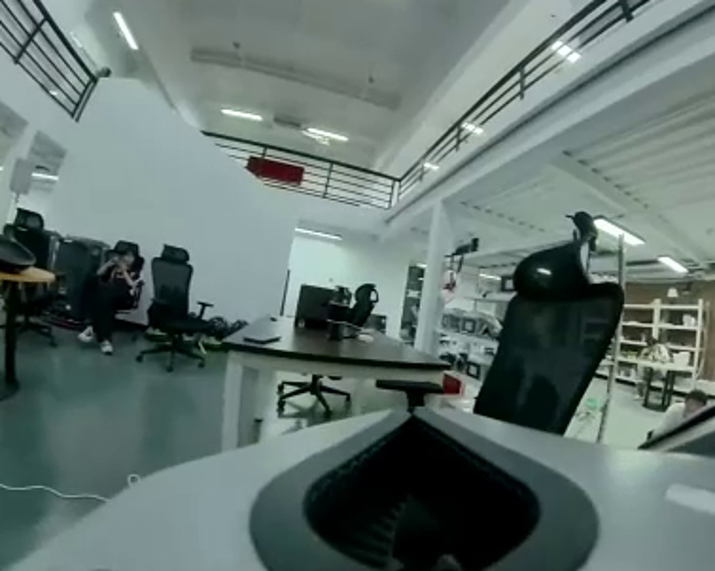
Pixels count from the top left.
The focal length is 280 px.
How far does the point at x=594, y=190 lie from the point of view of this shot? 2.10 m.
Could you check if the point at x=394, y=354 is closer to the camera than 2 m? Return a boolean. True
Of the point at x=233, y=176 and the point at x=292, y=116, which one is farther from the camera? The point at x=292, y=116.
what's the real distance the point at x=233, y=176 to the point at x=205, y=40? 4.06 m.
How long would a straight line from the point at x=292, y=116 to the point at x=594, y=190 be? 7.29 m.
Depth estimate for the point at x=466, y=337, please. 2.42 m.
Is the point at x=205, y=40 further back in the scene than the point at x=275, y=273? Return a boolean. True
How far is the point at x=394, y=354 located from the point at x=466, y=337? 1.61 m.
